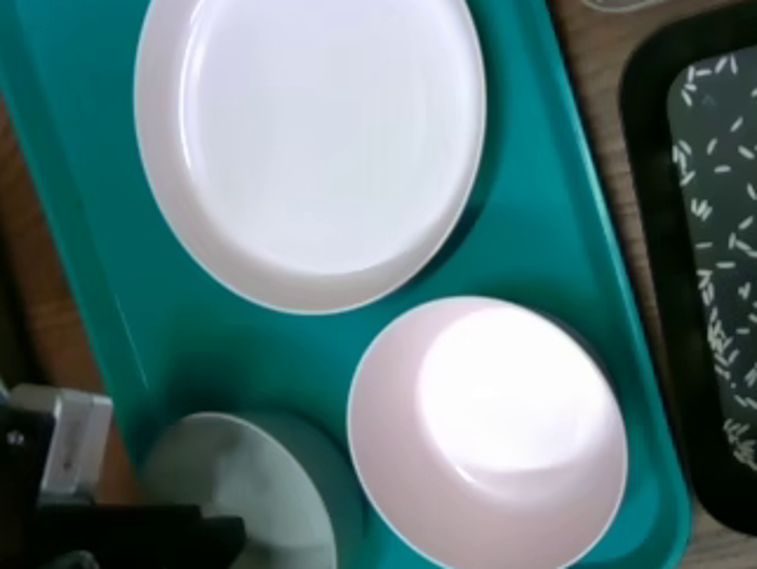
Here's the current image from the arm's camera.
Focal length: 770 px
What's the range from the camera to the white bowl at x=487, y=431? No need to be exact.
Around 0.35 m.
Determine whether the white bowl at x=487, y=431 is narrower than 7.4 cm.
No
